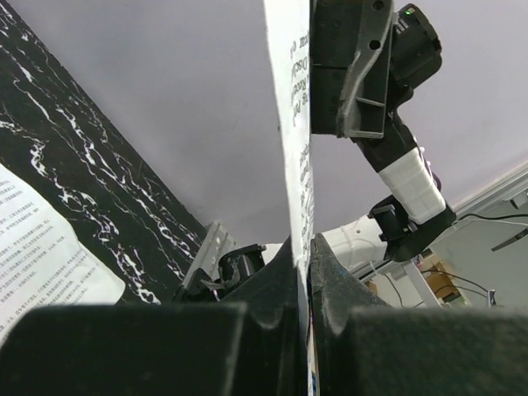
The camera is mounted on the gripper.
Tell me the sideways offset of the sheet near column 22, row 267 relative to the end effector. It's 31 cm to the left.
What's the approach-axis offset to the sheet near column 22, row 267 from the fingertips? 11 cm more.
